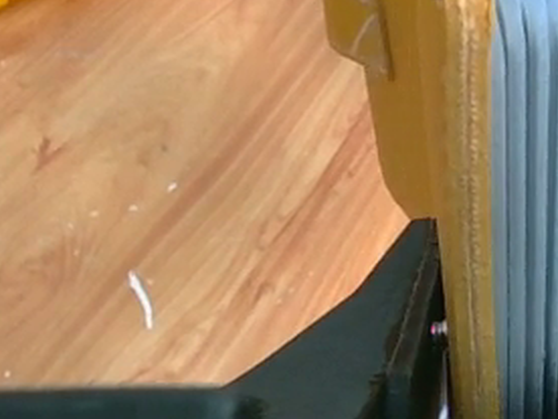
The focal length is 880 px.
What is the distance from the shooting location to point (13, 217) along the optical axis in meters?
0.519

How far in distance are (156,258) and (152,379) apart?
68 millimetres

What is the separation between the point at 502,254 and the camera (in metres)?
0.086

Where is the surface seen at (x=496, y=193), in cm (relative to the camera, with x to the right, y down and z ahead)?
(2.1, -0.1, 8.3)

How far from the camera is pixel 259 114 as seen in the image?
1.949ft

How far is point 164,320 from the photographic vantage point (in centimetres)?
51.9

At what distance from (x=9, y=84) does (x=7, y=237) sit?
9.5 centimetres

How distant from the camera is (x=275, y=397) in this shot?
77 millimetres

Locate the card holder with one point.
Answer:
(413,29)

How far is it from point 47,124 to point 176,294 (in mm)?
124

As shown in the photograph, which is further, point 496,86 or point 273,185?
point 273,185

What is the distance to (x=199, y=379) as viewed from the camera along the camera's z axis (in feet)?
1.678

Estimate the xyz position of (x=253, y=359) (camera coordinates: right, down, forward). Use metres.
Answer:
(-0.011, 0.084, 0.525)

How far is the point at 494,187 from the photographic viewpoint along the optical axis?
82 mm

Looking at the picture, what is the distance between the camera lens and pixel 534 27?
0.248 feet

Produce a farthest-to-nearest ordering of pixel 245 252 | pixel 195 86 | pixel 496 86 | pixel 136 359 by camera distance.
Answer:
1. pixel 195 86
2. pixel 245 252
3. pixel 136 359
4. pixel 496 86

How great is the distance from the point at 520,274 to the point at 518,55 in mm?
23

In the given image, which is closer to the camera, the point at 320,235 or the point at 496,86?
the point at 496,86
